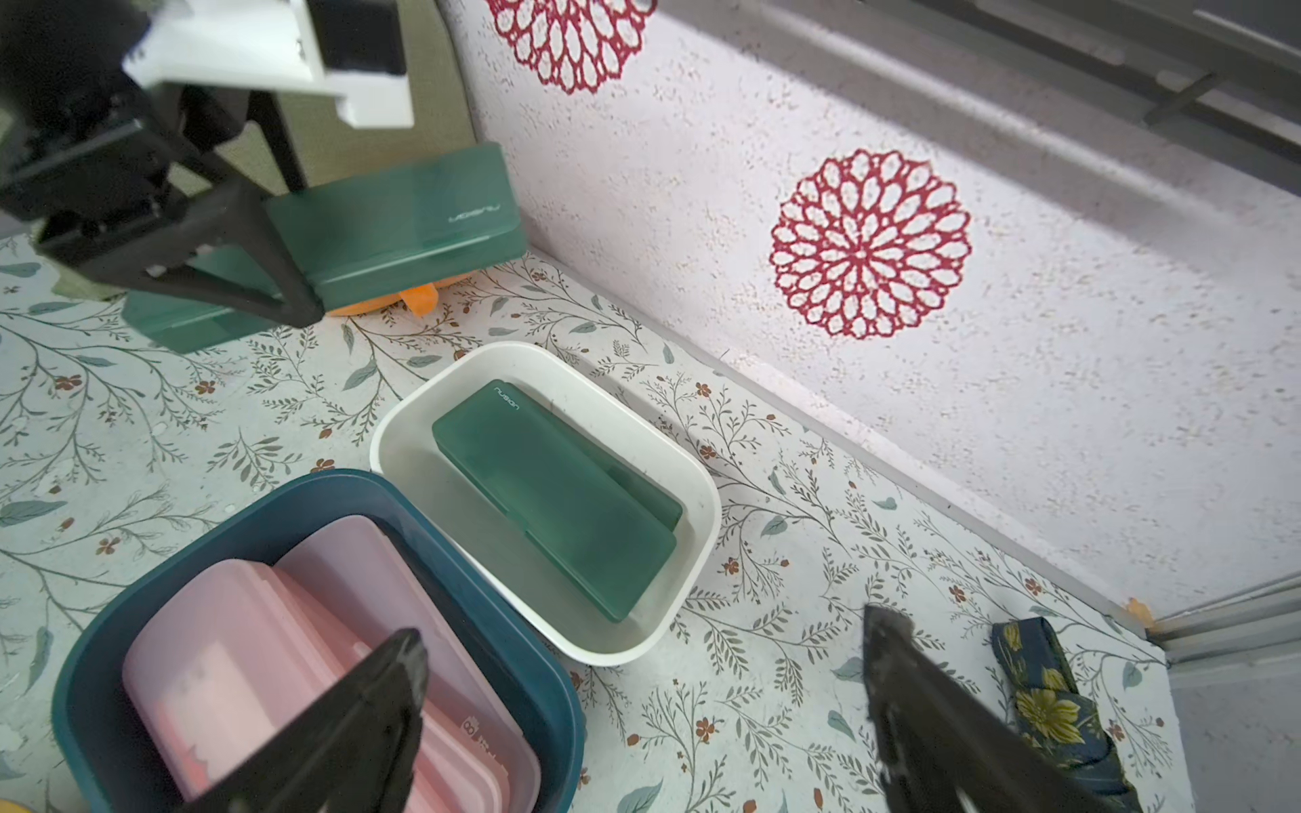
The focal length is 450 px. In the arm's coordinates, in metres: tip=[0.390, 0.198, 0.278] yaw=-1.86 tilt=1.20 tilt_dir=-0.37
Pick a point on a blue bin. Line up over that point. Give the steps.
Blue bin: at (119, 772)
Spot straight below the gripper: (573, 756)
Gap right in the picture ≈ -0.214 m
Gap up in the picture ≈ -0.009 m
Picture right, in the arm's axes = (cos(yaw), sin(yaw)) = (cos(-1.86), sin(-1.86)) = (-0.285, -0.958)
Picture up, in the arm's axes = (-sin(yaw), cos(yaw)) = (0.958, -0.285)
Move = gap right * picture right + gap up * picture up = -0.214 * (-0.285, -0.958) + (-0.009) * (0.958, -0.285) = (0.052, 0.208) m
Goal = tip + move = (0.390, 0.198) + (0.052, 0.208) = (0.442, 0.406) m
Distance to move = sqrt(0.052^2 + 0.208^2) = 0.214 m
Lined up to begin with (within 0.02 m)? 0.214 >= 0.02, so no
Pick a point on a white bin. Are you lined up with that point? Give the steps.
White bin: at (417, 472)
Spot straight below the gripper: (573, 756)
Gap right in the picture ≈ -0.142 m
Gap up in the picture ≈ 0.176 m
Picture right, in the arm's axes = (cos(yaw), sin(yaw)) = (cos(-1.86), sin(-1.86)) = (-0.285, -0.958)
Picture up, in the arm's axes = (-sin(yaw), cos(yaw)) = (0.958, -0.285)
Move = gap right * picture right + gap up * picture up = -0.142 * (-0.285, -0.958) + 0.176 * (0.958, -0.285) = (0.209, 0.086) m
Goal = tip + move = (0.390, 0.198) + (0.209, 0.086) = (0.599, 0.284) m
Distance to move = sqrt(0.209^2 + 0.086^2) = 0.226 m
Lined up (within 0.02 m)? 0.226 >= 0.02, so no
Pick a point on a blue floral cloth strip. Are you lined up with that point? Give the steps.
Blue floral cloth strip: at (1059, 723)
Spot straight below the gripper: (573, 756)
Gap right in the picture ≈ 0.355 m
Gap up in the picture ≈ 0.031 m
Picture right, in the arm's axes = (cos(yaw), sin(yaw)) = (cos(-1.86), sin(-1.86)) = (-0.285, -0.958)
Picture up, in the arm's axes = (-sin(yaw), cos(yaw)) = (0.958, -0.285)
Move = gap right * picture right + gap up * picture up = 0.355 * (-0.285, -0.958) + 0.031 * (0.958, -0.285) = (-0.071, -0.349) m
Goal = tip + move = (0.390, 0.198) + (-0.071, -0.349) = (0.319, -0.151) m
Distance to move = sqrt((-0.071)^2 + (-0.349)^2) = 0.356 m
Lined up (within 0.02 m)? 0.356 >= 0.02, so no
